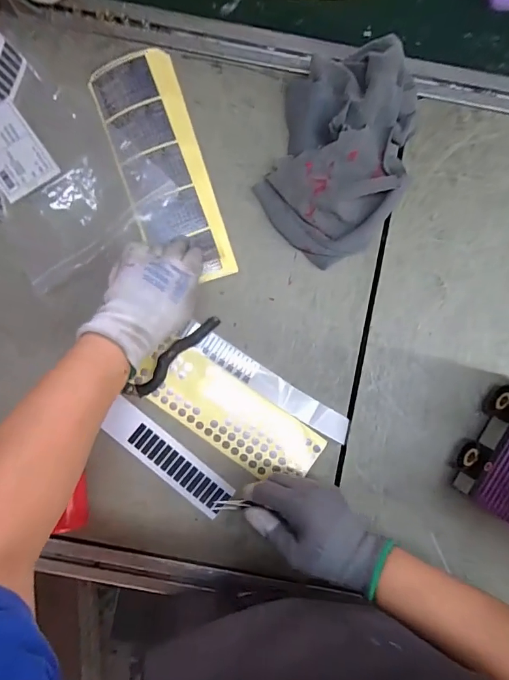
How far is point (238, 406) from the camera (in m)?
0.48
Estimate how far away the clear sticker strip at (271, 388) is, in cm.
48.9
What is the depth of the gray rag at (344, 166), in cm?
46.6
